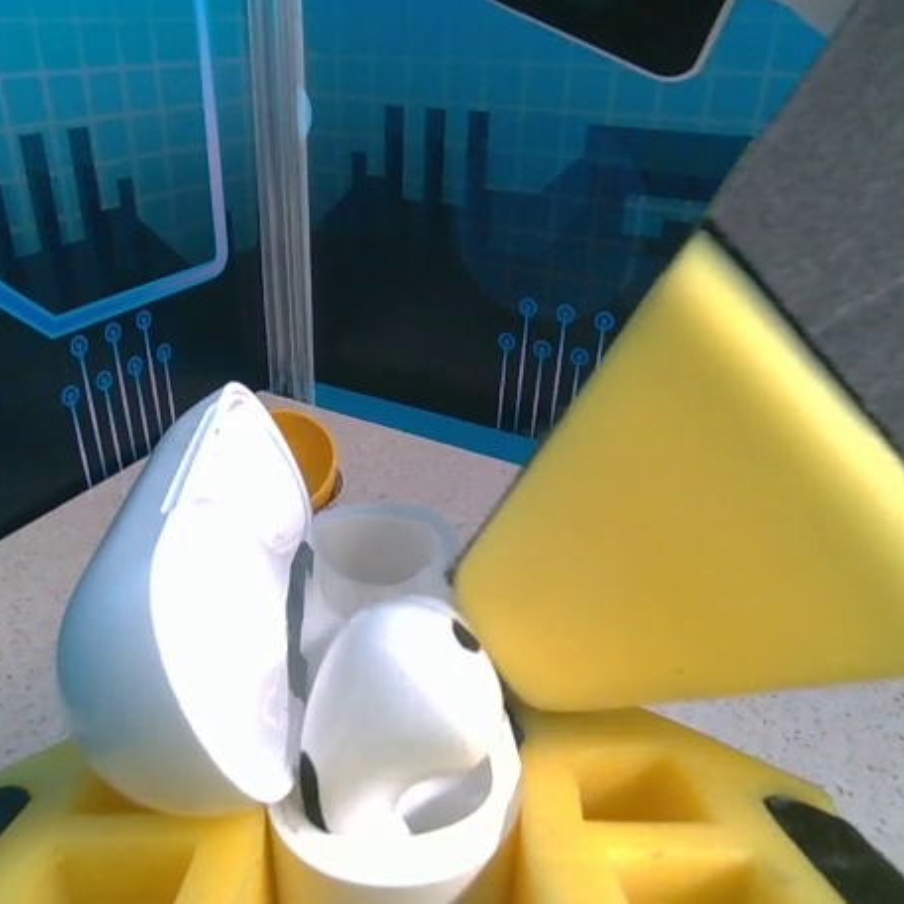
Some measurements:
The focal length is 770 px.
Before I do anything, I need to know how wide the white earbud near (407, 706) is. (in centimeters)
It's about 1.3cm across.

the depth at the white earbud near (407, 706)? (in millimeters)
59mm or so.

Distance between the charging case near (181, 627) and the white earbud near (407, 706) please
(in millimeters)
About 18mm, straight-line.

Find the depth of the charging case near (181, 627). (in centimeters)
Looks like 5.3cm.

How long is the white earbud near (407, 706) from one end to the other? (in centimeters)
Around 1.9cm long.

